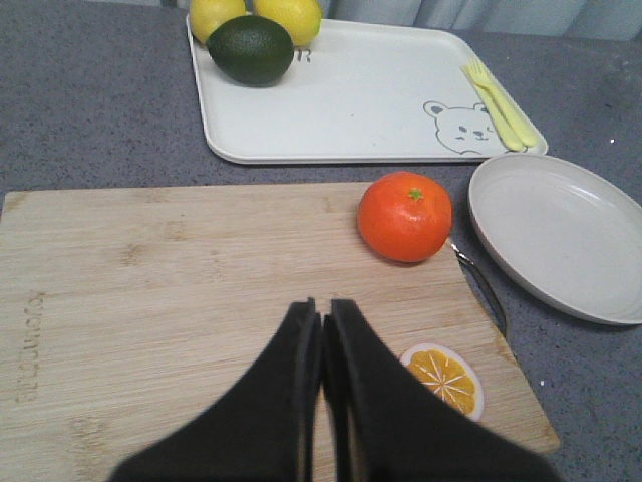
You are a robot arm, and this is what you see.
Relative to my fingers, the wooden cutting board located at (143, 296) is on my left.
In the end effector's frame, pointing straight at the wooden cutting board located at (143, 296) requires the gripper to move down.
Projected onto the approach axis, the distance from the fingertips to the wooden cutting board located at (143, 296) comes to 181 mm.
